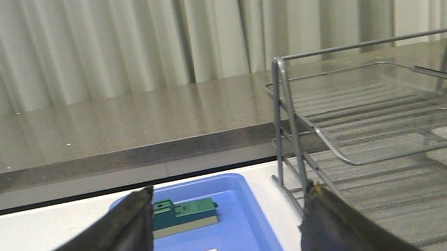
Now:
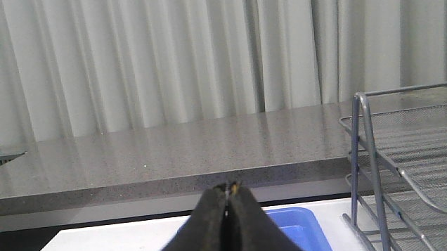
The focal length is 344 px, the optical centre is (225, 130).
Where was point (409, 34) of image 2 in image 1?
[327, 4]
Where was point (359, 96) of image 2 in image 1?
[277, 61]
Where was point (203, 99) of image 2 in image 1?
[130, 72]
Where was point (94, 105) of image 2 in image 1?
[5, 82]
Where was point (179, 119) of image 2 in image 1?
[105, 93]
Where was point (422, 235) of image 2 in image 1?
[336, 188]
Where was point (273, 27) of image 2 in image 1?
out of view
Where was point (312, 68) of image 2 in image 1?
[239, 38]
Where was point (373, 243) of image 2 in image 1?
[298, 200]
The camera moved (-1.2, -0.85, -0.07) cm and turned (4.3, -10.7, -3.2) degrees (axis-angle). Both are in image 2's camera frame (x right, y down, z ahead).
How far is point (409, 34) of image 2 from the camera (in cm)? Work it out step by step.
Match in image 1: (327, 4)
Lens distortion: small
With the camera's turn undone = (327, 4) rotated by (-4.3, 10.7, 3.2) degrees = (405, 32)
Disparity in x = 405 - 409 = -4 px, too small to triangulate
Estimated depth ≈ 125.5 cm
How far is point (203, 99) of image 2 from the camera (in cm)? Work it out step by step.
Match in image 1: (130, 72)
Lens distortion: small
With the camera's turn undone = (130, 72) rotated by (-4.3, 10.7, 3.2) degrees = (200, 97)
Disparity in x = 200 - 203 = -3 px, too small to triangulate
Estimated depth ≈ 134.6 cm
